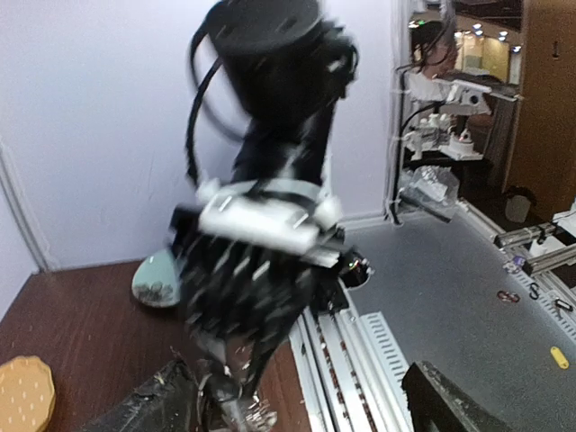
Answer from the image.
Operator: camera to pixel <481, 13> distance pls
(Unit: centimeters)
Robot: 242.5 centimeters
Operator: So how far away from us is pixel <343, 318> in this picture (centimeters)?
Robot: 50.0 centimeters
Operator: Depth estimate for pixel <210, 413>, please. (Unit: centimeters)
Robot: 14.4 centimeters
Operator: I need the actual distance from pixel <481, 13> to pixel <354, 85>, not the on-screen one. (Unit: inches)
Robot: 133.8 inches
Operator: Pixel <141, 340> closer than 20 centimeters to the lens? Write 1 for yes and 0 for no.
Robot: 0
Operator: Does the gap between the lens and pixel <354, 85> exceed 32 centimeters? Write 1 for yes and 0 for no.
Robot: 1
